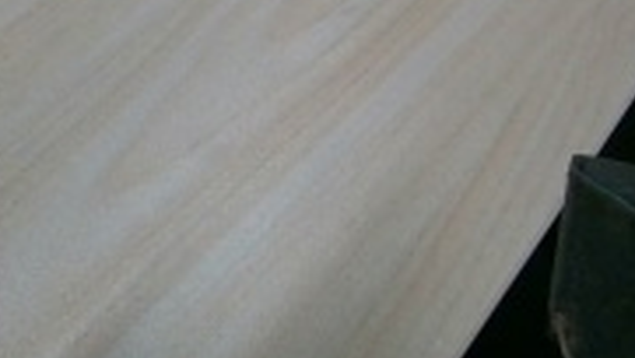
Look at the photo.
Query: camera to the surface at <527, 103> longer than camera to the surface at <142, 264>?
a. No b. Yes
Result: b. Yes
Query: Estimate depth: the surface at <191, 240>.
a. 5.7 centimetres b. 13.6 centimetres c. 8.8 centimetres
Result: b. 13.6 centimetres
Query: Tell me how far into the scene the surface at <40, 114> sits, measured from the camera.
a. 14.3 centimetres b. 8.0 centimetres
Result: a. 14.3 centimetres
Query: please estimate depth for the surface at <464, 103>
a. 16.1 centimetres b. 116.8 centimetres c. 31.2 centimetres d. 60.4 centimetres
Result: a. 16.1 centimetres
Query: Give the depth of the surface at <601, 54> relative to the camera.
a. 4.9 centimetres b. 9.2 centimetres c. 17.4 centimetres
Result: c. 17.4 centimetres
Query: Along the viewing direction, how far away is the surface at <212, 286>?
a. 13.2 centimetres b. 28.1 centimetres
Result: a. 13.2 centimetres
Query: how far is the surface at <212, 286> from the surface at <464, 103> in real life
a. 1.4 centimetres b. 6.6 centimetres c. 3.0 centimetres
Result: b. 6.6 centimetres
